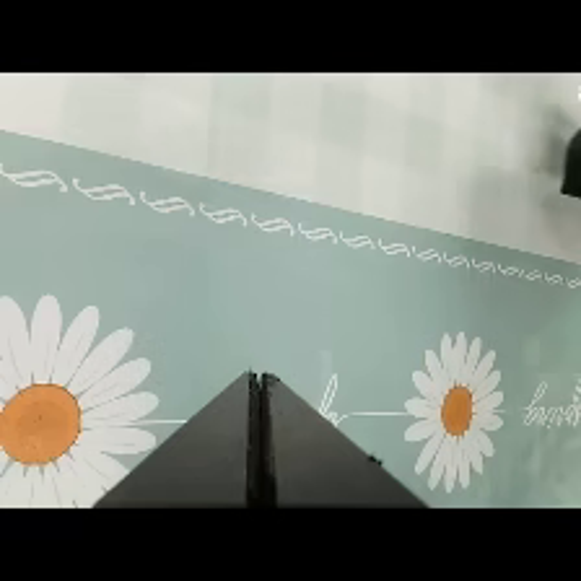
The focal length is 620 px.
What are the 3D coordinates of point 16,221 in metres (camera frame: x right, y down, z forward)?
(-0.113, -0.035, 0.278)

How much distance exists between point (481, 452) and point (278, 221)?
0.253m

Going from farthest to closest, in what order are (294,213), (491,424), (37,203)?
1. (491,424)
2. (294,213)
3. (37,203)

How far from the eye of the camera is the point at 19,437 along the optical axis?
278 millimetres

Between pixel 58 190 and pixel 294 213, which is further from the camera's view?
pixel 294 213

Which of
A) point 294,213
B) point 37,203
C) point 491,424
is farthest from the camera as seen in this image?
point 491,424

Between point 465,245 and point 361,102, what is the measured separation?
0.451 ft

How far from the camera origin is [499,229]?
1.607ft

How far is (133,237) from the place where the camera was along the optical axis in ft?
1.021

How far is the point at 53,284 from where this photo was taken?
0.287 m

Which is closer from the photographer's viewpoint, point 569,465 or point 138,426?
point 138,426

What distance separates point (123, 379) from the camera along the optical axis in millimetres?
307

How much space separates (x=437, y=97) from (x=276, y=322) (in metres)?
0.213

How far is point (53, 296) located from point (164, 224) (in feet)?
0.224

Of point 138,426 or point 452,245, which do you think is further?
point 452,245

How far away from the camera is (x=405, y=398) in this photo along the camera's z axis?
428mm

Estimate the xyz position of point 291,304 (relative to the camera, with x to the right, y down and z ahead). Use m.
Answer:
(0.012, 0.002, 0.370)

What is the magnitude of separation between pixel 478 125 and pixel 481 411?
21.8cm

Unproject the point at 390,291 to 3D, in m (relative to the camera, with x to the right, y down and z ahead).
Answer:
(0.080, -0.006, 0.419)

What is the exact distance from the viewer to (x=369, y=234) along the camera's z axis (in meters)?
0.407

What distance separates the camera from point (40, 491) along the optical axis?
283mm

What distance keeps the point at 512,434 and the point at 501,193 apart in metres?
0.193

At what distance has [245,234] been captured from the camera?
351mm
